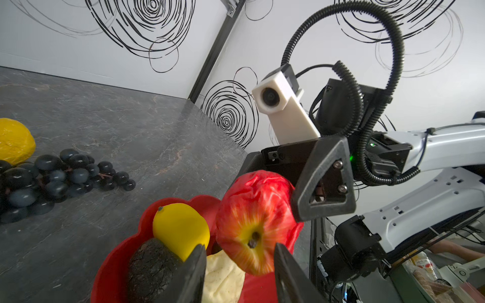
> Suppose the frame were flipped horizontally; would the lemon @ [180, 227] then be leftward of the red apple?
no
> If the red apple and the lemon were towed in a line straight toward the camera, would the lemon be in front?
no
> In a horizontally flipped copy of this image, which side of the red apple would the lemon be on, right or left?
right
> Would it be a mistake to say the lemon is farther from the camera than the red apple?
no
